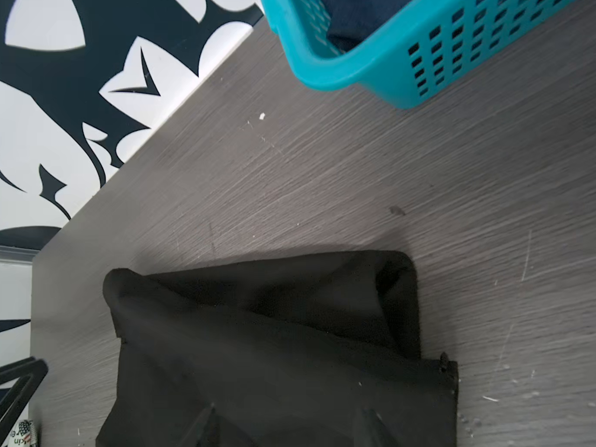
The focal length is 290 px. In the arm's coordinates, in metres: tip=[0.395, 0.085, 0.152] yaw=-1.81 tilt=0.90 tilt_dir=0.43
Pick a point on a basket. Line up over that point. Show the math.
Basket: pixel (486, 17)
Where the gripper would land: (396, 370)
Error right in the picture ≈ 0.069 m
Error up in the picture ≈ 0.171 m
Picture right, in the arm's axes = (cos(yaw), sin(yaw)) = (cos(-1.81), sin(-1.81)) = (-0.237, -0.972)
Picture up, in the arm's axes = (-sin(yaw), cos(yaw)) = (0.972, -0.237)
Move = error right × picture right + error up × picture up = 0.069 × (-0.237, -0.972) + 0.171 × (0.972, -0.237) = (0.150, -0.108) m
Goal = tip + move = (0.395, 0.085) + (0.150, -0.108) = (0.545, -0.023) m
Length of the move = √(0.150² + (-0.108)²) = 0.185 m
Lined up before the move (within 0.02 m)? 0.185 ≥ 0.02, so no
